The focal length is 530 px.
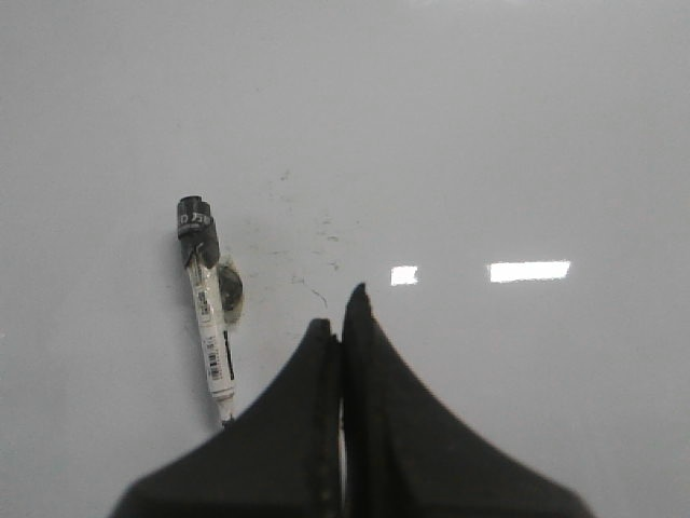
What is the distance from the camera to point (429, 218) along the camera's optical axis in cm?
33.8

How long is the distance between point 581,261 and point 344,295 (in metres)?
0.148

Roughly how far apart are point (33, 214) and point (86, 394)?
4.66 inches

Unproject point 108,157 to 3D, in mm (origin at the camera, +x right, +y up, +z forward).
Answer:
(-153, 50, 344)

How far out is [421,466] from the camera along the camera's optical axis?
0.065m

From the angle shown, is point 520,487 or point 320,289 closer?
point 520,487

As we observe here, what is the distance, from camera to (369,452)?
7.8 cm

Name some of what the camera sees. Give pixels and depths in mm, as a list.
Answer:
- white marker [207,308]: 306 mm
- whiteboard [485,130]: 344 mm
- small dark round blot [229,291]: 318 mm

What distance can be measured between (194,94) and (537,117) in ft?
0.734

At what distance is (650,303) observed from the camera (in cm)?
32.4

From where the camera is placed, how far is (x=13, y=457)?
0.320 m

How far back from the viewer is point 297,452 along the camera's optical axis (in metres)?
0.067

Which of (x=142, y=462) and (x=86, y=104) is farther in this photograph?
(x=86, y=104)

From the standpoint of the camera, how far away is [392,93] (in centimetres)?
34.9

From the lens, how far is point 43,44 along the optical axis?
1.162 feet

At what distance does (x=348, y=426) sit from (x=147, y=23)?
33.5 centimetres

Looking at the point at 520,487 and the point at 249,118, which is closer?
the point at 520,487

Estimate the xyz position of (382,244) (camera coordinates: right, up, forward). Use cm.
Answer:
(2.3, -0.6, 33.6)
